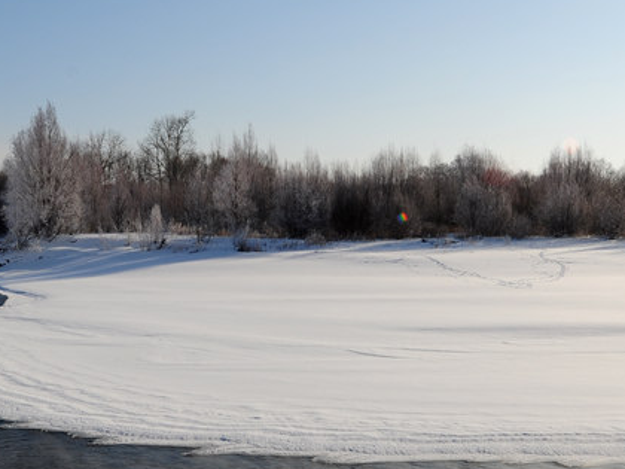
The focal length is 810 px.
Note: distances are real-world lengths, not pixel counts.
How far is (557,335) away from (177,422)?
683cm

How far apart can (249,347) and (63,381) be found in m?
2.93

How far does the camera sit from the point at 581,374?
9963 millimetres

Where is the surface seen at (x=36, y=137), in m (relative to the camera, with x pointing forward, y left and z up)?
(36.86, 12.95, 4.57)

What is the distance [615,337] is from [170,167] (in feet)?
189

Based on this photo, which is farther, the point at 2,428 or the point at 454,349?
the point at 454,349

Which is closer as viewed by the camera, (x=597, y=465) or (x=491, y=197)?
(x=597, y=465)

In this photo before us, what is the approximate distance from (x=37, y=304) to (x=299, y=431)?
11.5 m

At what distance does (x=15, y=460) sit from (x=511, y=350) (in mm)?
7000

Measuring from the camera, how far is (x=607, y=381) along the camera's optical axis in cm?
961

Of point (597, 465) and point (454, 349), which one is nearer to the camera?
point (597, 465)

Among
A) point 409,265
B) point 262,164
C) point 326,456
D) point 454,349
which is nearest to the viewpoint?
point 326,456

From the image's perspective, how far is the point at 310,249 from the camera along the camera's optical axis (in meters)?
29.5

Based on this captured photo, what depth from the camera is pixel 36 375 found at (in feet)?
32.4

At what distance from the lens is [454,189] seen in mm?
37426

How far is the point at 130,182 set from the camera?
165 ft

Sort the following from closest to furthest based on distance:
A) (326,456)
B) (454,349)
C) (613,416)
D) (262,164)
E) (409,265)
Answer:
(326,456)
(613,416)
(454,349)
(409,265)
(262,164)

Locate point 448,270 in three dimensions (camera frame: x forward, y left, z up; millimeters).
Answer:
(23121, -3661, -1034)

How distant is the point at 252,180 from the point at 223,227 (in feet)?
8.64

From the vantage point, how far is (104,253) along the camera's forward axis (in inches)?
1217

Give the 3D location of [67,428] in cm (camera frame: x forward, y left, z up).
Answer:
(773, 246, -194)

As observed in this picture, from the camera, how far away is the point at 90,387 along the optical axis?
9218 millimetres

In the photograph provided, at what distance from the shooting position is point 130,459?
6829 millimetres
